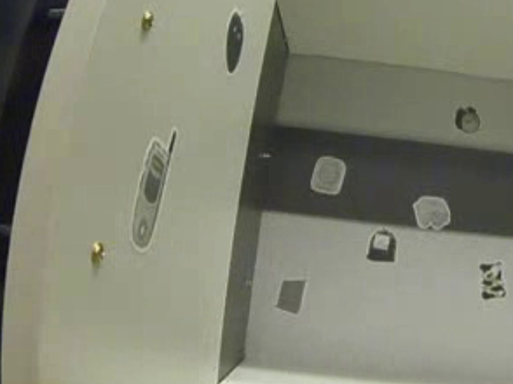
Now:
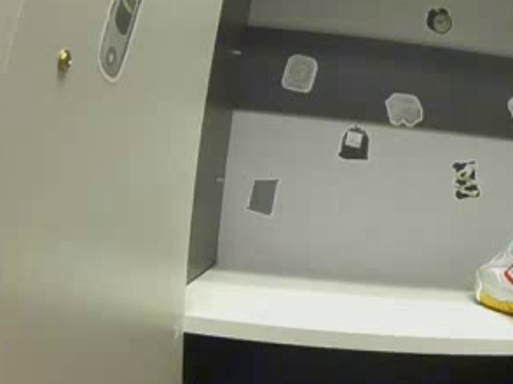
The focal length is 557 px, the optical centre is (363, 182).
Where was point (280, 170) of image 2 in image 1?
[307, 270]
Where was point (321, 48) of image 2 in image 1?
[350, 149]
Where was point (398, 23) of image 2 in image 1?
[426, 123]
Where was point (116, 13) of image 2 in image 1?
[144, 184]
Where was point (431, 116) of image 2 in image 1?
[458, 218]
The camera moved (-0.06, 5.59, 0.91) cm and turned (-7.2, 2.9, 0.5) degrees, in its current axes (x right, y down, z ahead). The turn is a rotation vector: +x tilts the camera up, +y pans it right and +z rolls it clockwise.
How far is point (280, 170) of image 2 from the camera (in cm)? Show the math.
Same point in image 1: (307, 270)
Lens distortion: too large to triangulate
Estimated depth: about 71.7 cm
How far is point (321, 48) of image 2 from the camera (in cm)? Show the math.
Same point in image 1: (350, 149)
Lens distortion: too large to triangulate
Estimated depth: about 71.7 cm
